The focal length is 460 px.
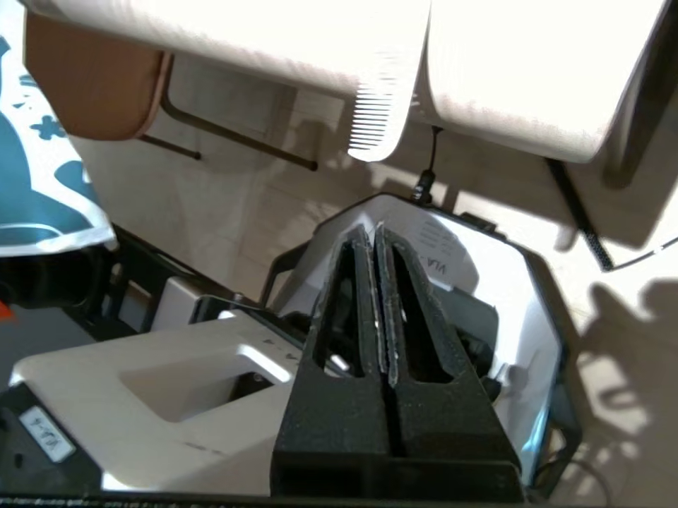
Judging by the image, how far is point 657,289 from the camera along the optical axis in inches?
31.28

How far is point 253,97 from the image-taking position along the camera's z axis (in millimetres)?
1227

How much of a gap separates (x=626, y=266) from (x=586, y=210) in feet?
0.39

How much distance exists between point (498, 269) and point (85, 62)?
0.78 meters

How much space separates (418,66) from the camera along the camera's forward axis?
7.53 inches

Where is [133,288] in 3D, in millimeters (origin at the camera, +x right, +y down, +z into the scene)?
(-271, 44, 597)

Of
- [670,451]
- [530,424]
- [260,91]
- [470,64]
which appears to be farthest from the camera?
[260,91]

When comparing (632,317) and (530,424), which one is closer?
(530,424)

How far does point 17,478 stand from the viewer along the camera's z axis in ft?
0.80

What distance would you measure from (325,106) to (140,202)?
0.78 metres

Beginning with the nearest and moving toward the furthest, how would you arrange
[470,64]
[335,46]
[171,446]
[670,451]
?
1. [470,64]
2. [335,46]
3. [171,446]
4. [670,451]

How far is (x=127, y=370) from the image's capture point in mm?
328

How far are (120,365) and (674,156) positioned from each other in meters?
0.88

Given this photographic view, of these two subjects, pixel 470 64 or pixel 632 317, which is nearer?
pixel 470 64

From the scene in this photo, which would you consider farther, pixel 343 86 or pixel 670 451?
pixel 670 451

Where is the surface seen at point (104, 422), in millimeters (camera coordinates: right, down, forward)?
(-141, 100, 269)

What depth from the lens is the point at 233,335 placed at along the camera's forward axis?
17.85 inches

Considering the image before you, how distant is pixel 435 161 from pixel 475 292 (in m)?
0.39

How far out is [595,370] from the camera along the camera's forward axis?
0.86 meters

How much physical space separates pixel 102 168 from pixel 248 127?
0.72m

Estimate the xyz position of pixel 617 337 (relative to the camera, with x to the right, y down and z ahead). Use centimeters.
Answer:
(50.4, 15.1, 83.2)

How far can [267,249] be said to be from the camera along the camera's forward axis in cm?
124.3

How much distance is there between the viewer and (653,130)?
2.567ft
